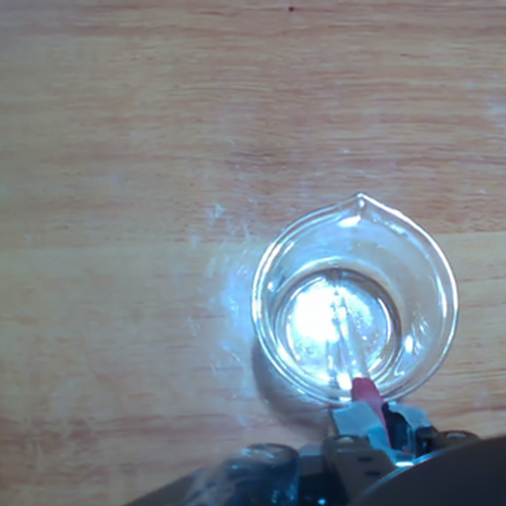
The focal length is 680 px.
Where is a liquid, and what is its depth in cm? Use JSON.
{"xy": [337, 315], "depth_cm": 32.1}
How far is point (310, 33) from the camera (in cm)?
35.1
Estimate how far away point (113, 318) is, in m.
0.326
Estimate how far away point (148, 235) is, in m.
0.333
